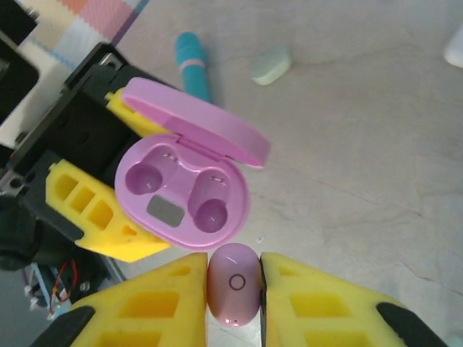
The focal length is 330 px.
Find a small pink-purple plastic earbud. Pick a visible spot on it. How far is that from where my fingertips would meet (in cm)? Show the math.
Where the fingertips would meet: pixel (234, 271), depth ≈ 9.3 cm
Small pink-purple plastic earbud: pixel (234, 271), depth ≈ 8.2 cm
Forward = object depth - fingertip depth = 8.2 - 9.3 = -1.1 cm
Right of the fingertips ≈ 0.0 cm
Down from the fingertips ≈ -0.4 cm
Total distance = √(forward² + right² + down²) = √((-1.1)² + 0.0² + (-0.4)²) = 1.2 cm
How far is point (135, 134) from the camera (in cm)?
20.2
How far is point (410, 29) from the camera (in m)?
0.37
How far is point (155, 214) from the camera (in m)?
0.13
